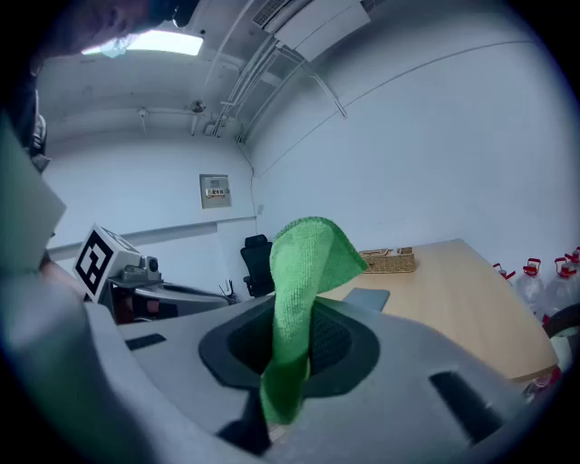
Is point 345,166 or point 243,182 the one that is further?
point 243,182

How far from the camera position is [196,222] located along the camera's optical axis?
68.04 inches

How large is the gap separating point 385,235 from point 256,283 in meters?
1.73

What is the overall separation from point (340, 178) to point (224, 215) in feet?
5.83

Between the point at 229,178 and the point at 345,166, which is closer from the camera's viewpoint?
the point at 345,166

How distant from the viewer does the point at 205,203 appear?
1871mm

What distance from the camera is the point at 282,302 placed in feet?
0.28

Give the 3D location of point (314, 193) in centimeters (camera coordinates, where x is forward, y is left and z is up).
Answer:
(152.8, -24.5, 39.4)

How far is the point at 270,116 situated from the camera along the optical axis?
73.60 inches

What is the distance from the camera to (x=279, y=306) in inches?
3.31

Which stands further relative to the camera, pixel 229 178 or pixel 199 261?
pixel 229 178

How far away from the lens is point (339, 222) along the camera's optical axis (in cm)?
134.0

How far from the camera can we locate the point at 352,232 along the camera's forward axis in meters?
1.24

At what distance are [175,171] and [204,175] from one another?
18.15 inches

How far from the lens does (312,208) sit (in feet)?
5.16

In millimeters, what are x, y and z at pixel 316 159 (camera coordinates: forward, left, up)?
(1425, -270, 773)

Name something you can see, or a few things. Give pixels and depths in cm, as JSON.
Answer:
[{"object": "cloth", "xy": [300, 299], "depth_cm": 8.3}, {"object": "notebook", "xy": [366, 299], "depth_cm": 42.5}]

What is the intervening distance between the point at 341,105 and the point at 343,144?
0.45 meters
